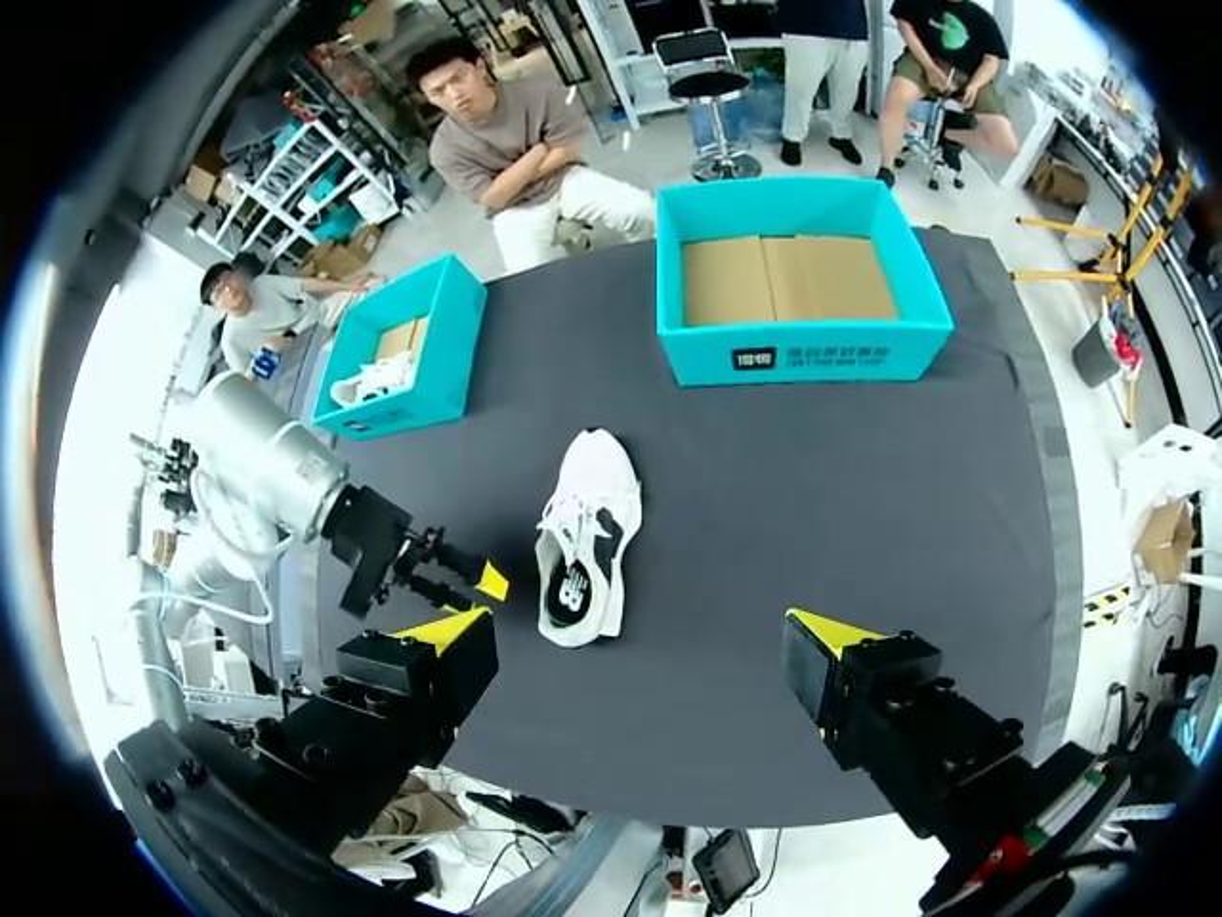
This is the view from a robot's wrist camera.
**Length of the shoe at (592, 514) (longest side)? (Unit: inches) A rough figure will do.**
11 in

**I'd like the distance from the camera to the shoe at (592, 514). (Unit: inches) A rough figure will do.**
19 in

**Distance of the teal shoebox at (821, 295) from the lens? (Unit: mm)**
548 mm

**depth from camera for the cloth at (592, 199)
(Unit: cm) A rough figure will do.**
114 cm

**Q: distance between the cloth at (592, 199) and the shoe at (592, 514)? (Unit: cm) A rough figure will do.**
118 cm

